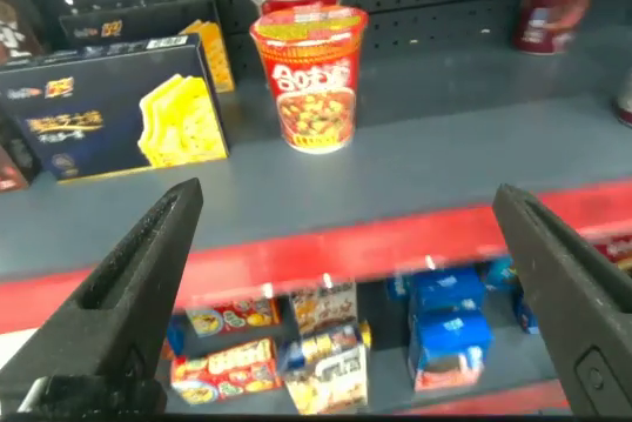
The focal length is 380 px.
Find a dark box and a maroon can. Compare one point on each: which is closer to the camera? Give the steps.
Dark box: pixel (83, 95), depth ≈ 29.7 cm
Maroon can: pixel (548, 17), depth ≈ 43.8 cm
Depths: 29.7 < 43.8
Answer: dark box
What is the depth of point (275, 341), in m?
0.64
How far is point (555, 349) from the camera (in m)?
0.09
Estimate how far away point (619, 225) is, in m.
0.30
